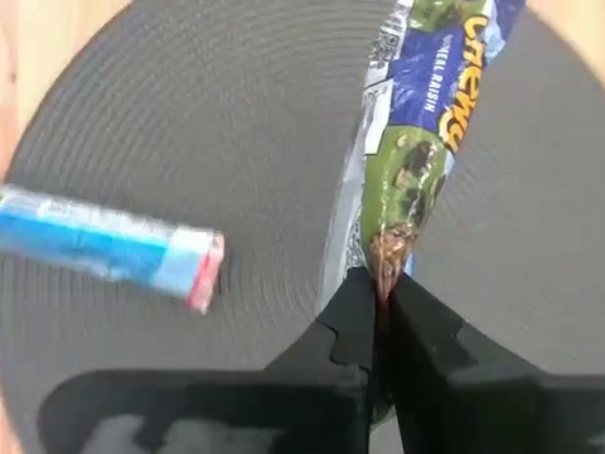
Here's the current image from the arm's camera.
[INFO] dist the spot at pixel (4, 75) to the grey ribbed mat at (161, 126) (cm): 8.0
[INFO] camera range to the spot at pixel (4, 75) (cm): 21.5
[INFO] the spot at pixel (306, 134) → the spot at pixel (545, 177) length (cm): 13.9
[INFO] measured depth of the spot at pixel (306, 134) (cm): 21.8
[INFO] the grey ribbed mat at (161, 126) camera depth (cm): 21.4
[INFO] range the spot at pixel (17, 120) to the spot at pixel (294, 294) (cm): 16.2
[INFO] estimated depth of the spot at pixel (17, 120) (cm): 21.3
